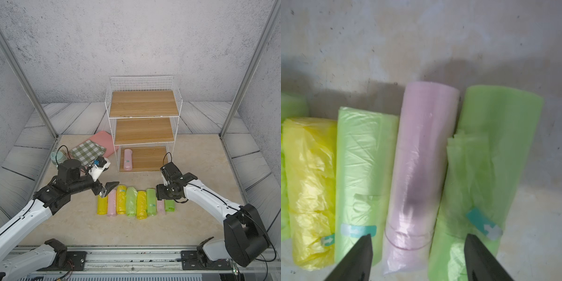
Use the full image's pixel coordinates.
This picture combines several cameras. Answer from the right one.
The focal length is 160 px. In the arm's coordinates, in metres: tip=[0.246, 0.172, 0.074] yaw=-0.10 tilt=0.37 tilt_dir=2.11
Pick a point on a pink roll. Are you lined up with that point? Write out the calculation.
Pink roll: pixel (419, 158)
Where the gripper would land: (428, 215)
Gap right in the image ≈ -0.007 m
Gap up in the image ≈ 0.040 m
Image right, in the arm's axes = (cos(yaw), sin(yaw)) = (cos(-0.10), sin(-0.10)) = (0.995, -0.100)
Image up, in the arm's axes = (-sin(yaw), cos(yaw)) = (0.100, 0.995)
Move = gap right * image right + gap up * image up = -0.007 * (0.995, -0.100) + 0.040 * (0.100, 0.995) = (-0.003, 0.041) m
New position = tip + move = (0.246, 0.172) + (-0.003, 0.041) = (0.243, 0.213) m
Length of the move = sqrt((-0.003)^2 + 0.041^2) = 0.041 m
Lined up (within 0.02 m)? 0.041 >= 0.02, so no
